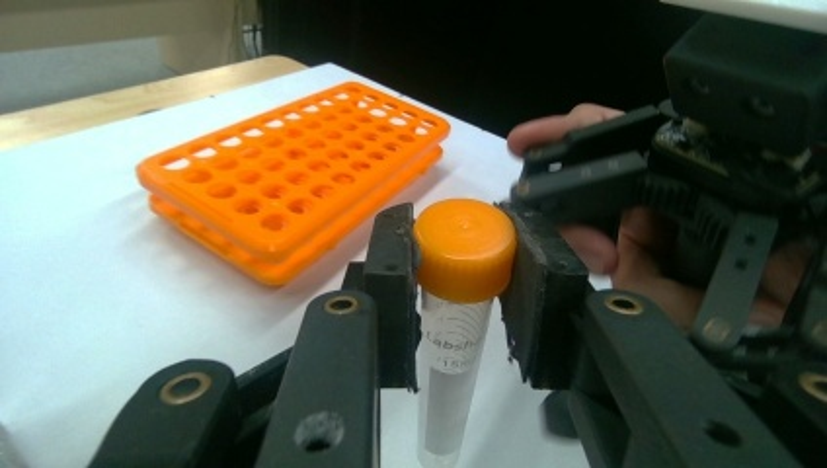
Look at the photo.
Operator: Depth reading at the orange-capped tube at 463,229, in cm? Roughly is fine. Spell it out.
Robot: Nine centimetres
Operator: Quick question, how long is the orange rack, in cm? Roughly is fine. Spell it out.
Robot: Twenty-four centimetres
